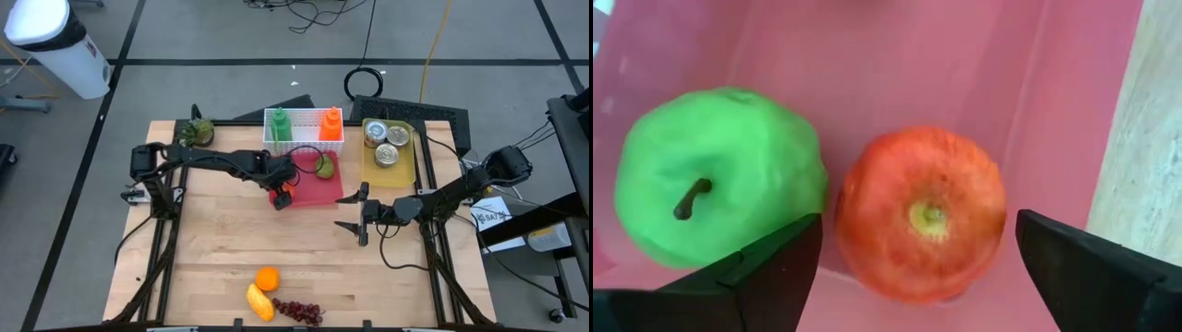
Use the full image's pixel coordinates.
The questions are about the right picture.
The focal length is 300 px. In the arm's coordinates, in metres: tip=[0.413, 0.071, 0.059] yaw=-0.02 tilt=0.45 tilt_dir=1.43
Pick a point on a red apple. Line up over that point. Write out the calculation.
Red apple: at (920, 212)
Going straight down, the gripper lands at: (917, 221)
Gap right in the picture ~ -0.001 m
Gap up in the picture ~ 0.003 m
Picture right, in the arm's axes = (cos(yaw), sin(yaw)) = (cos(-0.02), sin(-0.02)) = (1.000, -0.020)
Picture up, in the arm's axes = (-sin(yaw), cos(yaw)) = (0.020, 1.000)
Move = gap right * picture right + gap up * picture up = -0.001 * (1.000, -0.020) + 0.003 * (0.020, 1.000) = (-0.001, 0.003) m
New position = tip + move = (0.413, 0.071) + (-0.001, 0.003) = (0.412, 0.074) m
Distance to move = sqrt((-0.001)**2 + 0.003**2) = 0.003 m
Lined up before the move (within 0.02 m)? 0.003 < 0.02, so yes
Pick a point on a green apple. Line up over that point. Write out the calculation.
Green apple: at (723, 175)
Going straight down, the gripper lands at: (917, 221)
Gap right in the picture ~ -0.065 m
Gap up in the picture ~ 0.016 m
Picture right, in the arm's axes = (cos(yaw), sin(yaw)) = (cos(-0.02), sin(-0.02)) = (1.000, -0.020)
Picture up, in the arm's axes = (-sin(yaw), cos(yaw)) = (0.020, 1.000)
Move = gap right * picture right + gap up * picture up = -0.065 * (1.000, -0.020) + 0.016 * (0.020, 1.000) = (-0.065, 0.017) m
New position = tip + move = (0.413, 0.071) + (-0.065, 0.017) = (0.348, 0.088) m
Distance to move = sqrt((-0.065)**2 + 0.017**2) = 0.067 m
Lined up before the move (within 0.02 m)? 0.067 >= 0.02, so no
